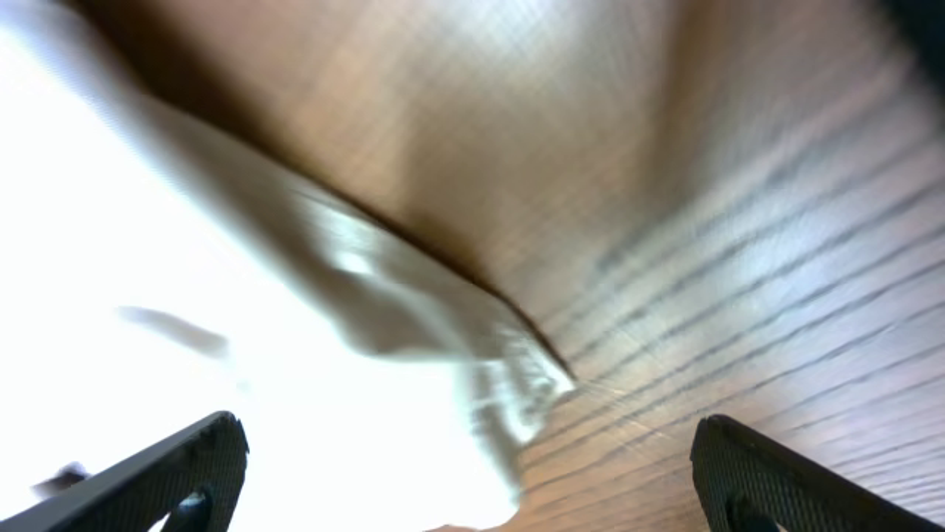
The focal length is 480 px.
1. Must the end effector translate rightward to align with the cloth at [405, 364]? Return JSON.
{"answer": false}
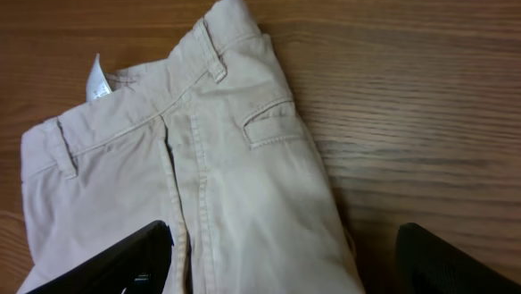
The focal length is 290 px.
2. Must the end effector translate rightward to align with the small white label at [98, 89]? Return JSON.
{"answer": false}
